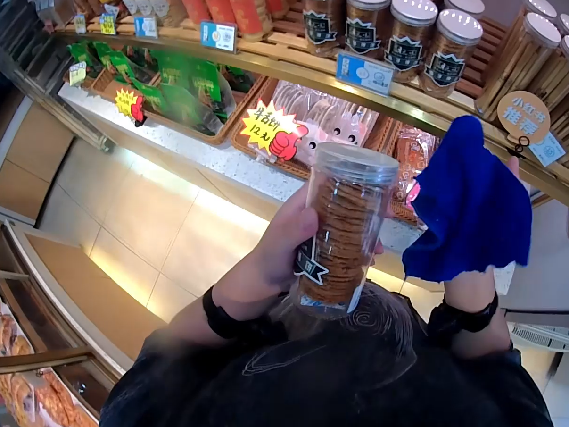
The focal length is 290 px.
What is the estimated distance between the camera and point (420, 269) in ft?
0.90

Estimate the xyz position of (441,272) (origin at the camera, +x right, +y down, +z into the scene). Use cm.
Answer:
(15.1, 6.0, 25.0)

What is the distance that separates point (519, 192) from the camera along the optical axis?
0.19 meters

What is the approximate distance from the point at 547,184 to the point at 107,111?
1508mm

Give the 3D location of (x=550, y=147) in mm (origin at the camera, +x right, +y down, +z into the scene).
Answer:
(398, -97, 294)

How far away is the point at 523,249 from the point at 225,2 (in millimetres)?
575

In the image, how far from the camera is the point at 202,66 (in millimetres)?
717

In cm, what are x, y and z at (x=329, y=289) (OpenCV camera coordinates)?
(3.7, 6.5, 23.8)

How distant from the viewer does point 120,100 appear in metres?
0.88

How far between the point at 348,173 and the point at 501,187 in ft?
0.48

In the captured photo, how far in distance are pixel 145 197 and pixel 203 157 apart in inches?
48.48

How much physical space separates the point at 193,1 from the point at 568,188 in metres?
0.80

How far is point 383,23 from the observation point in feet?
1.16

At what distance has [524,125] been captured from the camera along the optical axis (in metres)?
0.31

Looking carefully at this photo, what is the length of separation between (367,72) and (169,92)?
588 millimetres

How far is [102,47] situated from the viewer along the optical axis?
36.17 inches

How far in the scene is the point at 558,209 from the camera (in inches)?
27.36

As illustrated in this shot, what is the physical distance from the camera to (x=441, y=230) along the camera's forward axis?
23.0 centimetres
